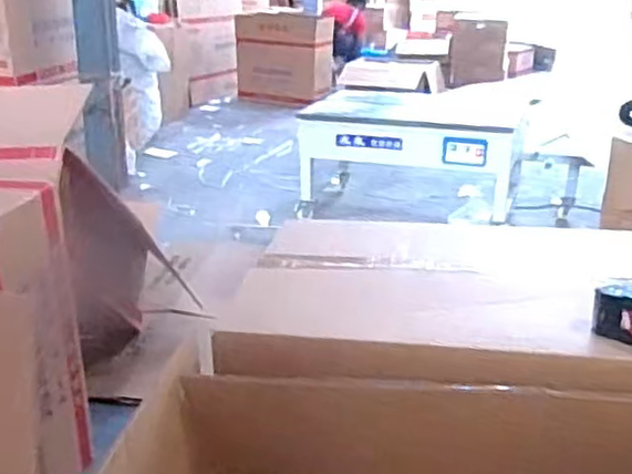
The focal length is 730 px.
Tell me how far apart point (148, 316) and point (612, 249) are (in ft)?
4.370

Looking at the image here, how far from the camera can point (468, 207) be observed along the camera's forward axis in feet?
9.092

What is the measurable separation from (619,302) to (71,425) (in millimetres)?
1067

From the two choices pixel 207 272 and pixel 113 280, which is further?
pixel 207 272

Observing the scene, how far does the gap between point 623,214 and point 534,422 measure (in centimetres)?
168.5

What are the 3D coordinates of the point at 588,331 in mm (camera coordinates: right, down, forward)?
(333, 116, 885)

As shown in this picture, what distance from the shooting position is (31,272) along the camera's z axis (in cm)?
130.4

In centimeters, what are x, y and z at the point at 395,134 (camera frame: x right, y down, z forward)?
(28.8, -37.1, 263.4)

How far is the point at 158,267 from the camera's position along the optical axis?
2.183 metres

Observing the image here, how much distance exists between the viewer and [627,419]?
0.877m

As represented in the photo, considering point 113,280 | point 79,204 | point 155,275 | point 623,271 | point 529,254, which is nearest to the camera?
point 623,271

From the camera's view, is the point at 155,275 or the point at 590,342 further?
the point at 155,275

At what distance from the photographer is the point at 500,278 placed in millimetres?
1057

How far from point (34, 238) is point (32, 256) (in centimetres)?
3.2

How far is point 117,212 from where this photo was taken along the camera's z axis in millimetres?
1772

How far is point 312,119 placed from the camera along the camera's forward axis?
2770mm

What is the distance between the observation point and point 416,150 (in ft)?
8.696

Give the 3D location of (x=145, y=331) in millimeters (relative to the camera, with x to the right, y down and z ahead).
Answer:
(-471, 262, 2002)

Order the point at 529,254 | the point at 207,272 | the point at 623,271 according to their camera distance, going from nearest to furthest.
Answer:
1. the point at 623,271
2. the point at 529,254
3. the point at 207,272

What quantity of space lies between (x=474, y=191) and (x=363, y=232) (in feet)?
5.247

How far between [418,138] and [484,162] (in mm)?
250

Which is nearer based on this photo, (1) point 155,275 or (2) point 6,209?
(2) point 6,209

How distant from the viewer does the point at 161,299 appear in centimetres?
222.4
